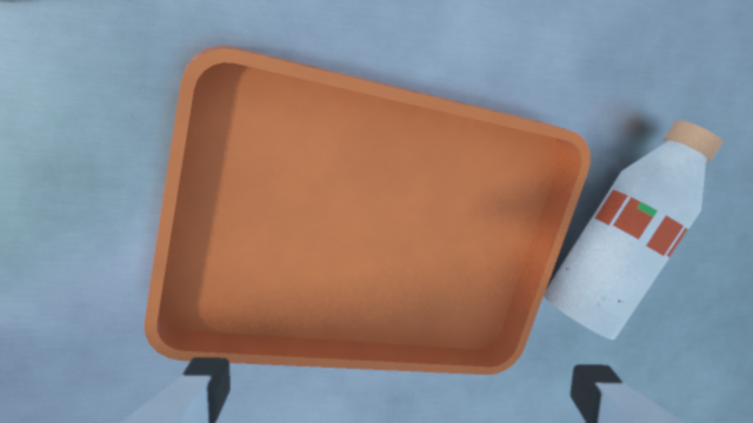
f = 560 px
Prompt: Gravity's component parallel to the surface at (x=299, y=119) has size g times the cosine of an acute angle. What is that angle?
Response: Approx. 90°

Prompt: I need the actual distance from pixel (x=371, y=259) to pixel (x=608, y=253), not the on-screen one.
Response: Approx. 14.6 centimeters

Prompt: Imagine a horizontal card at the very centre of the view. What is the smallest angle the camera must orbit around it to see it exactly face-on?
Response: Approx. 26°

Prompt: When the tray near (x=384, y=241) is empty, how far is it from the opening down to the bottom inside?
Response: Approx. 2.1 centimeters

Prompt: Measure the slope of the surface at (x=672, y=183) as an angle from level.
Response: Approx. 44°

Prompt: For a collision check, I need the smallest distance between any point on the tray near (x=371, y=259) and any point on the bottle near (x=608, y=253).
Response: Approx. 0.9 centimeters

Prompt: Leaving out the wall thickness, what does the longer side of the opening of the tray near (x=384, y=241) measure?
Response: Approx. 22.0 centimeters

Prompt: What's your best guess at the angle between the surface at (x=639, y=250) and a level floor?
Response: Approx. 27°

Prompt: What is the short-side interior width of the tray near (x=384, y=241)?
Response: Approx. 15.1 centimeters

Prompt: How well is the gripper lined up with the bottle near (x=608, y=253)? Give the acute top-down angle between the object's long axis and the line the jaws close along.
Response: Approx. 61°

